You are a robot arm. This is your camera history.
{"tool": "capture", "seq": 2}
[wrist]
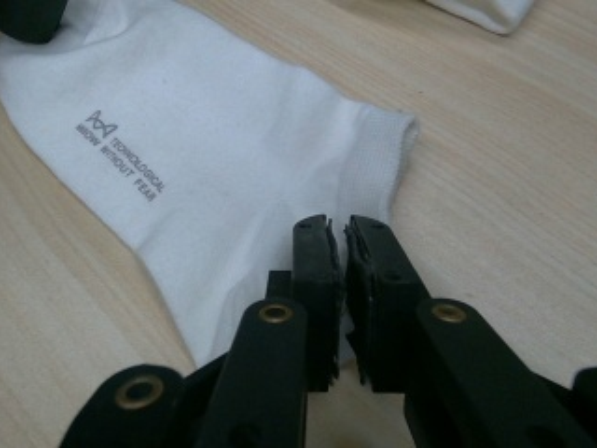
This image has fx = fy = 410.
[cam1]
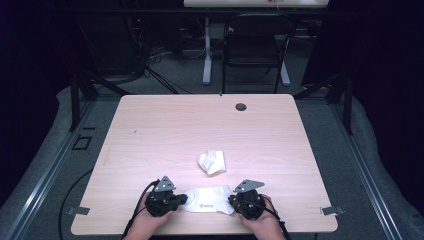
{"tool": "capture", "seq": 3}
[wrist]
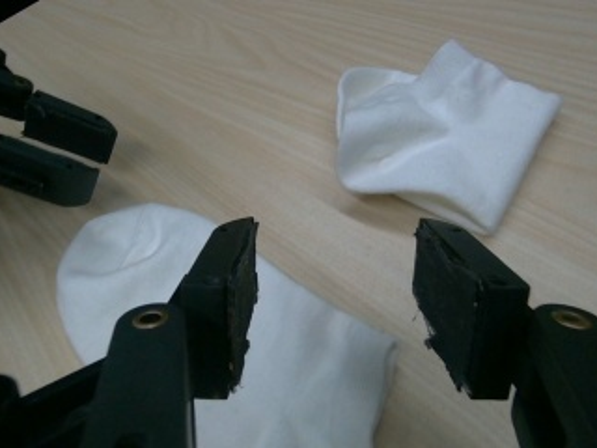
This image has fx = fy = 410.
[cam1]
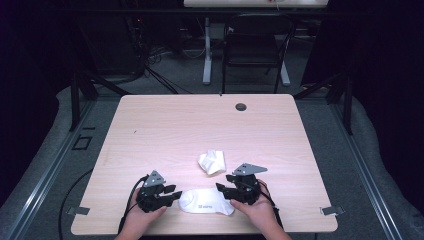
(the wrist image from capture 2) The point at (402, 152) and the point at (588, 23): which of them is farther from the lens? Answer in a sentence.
The point at (588, 23) is deeper.
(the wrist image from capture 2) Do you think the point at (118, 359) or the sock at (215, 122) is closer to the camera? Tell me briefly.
The point at (118, 359), by the look of it.
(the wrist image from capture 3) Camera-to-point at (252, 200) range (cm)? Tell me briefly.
Roughly 20.1 cm.
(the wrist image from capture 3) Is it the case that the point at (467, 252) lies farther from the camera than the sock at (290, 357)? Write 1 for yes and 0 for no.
0
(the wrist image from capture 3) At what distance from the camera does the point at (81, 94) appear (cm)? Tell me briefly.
Close to 28.7 cm.
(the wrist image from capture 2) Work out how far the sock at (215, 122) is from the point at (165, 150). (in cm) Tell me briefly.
Roughly 1.9 cm in a straight line.
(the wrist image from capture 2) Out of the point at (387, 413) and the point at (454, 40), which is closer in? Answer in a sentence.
The point at (387, 413) is closer.
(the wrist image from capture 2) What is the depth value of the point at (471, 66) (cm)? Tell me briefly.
Depth: 14.2 cm.
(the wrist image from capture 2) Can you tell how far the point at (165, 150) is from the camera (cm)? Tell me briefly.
About 13.7 cm from the camera.
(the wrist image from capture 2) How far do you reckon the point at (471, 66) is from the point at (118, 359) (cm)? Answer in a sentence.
They're about 14.8 cm apart.
